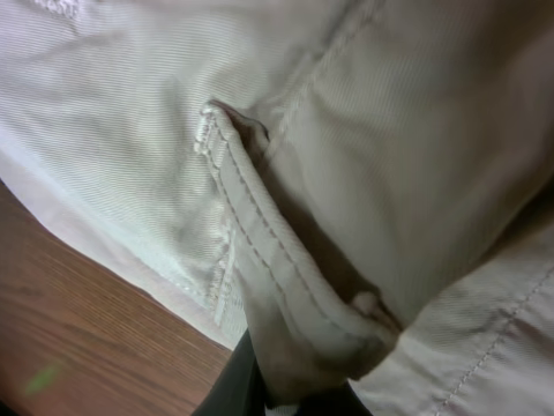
How far away does point (5, 24) sit from the point where this was shot?
Answer:
16.4 cm
How far back from the lens is point (365, 170)?
Answer:
11.6 cm
Point (166, 205) — depth?
Answer:
15.9 cm
distance from point (421, 106) to point (305, 198)?
Answer:
4.7 cm
Depth estimate for point (200, 84), please.
Answer:
13.4 cm
Seen from the camera, which is farther off, point (421, 106) or point (305, 198)?
Answer:
point (305, 198)
How far from the camera would you say point (54, 299) is?
Answer:
24.1 cm
